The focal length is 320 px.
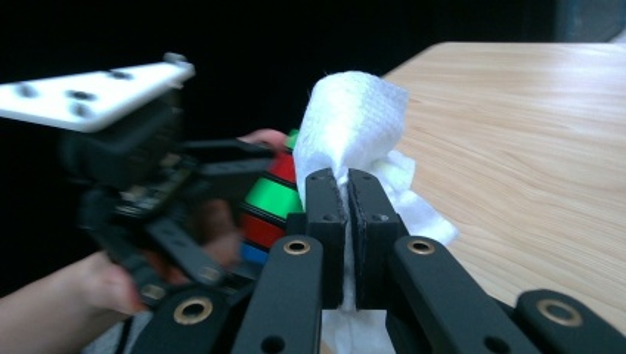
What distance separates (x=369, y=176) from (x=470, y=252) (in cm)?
18.3

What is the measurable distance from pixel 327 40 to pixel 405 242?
110.4 cm

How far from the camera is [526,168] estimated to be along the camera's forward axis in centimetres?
28.5

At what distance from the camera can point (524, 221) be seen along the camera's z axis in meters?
0.245

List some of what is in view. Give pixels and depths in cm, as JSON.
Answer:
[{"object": "wipe", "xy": [355, 126], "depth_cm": 12.2}]

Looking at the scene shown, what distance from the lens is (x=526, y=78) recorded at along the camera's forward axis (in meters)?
0.396

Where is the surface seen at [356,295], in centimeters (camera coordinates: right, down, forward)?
(1.1, 3.0, 7.9)

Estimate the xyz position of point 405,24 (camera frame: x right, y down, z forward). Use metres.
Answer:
(0.368, -0.603, 1.262)

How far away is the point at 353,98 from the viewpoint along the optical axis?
5.17 inches

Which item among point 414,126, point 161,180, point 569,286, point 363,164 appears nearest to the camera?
point 363,164

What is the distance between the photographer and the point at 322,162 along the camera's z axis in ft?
0.386

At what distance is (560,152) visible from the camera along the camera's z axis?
0.285 metres

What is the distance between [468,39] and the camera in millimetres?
1251

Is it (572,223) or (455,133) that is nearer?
(572,223)

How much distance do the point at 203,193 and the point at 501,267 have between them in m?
0.205

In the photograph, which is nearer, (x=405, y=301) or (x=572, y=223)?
(x=405, y=301)

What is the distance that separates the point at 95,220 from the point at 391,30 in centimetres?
128.8

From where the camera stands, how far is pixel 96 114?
124 mm
